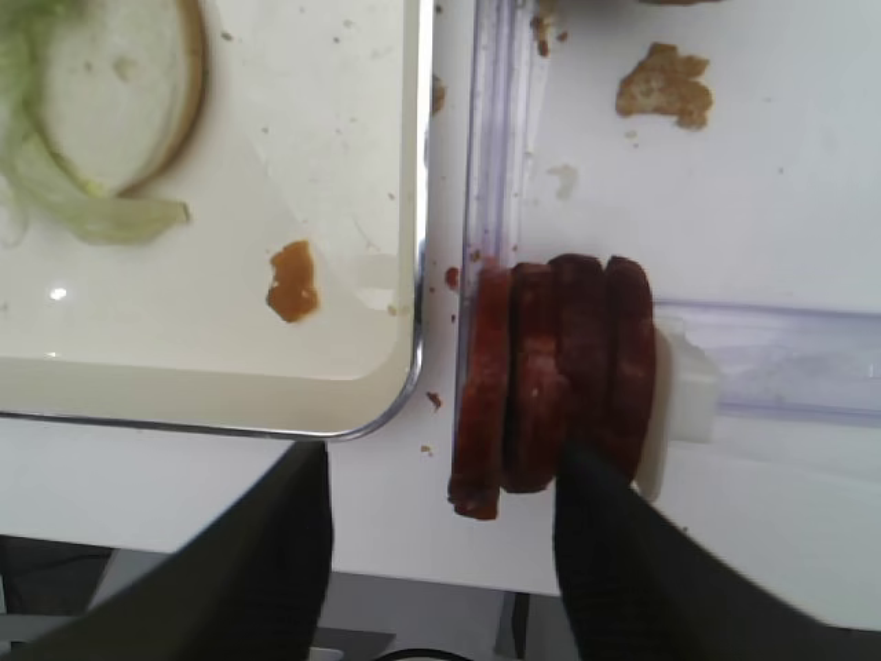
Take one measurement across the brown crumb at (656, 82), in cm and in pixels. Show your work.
Physical span: about 2.4 cm
Edges: (627, 77), (710, 93)
Span in pixels = sqrt((710 - 627)^2 + (93 - 77)^2) = 85 px
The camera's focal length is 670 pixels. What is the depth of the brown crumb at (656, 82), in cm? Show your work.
Depth = focal length * physical span / span in pixels = 670 * 2.4 / 85 = 18.9 cm
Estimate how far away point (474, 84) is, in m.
0.20
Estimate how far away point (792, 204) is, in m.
0.19
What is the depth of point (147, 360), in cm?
22.3
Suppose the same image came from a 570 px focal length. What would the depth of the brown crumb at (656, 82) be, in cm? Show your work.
Depth = focal length * physical span / span in pixels = 570 * 2.4 / 85 = 16.1 cm
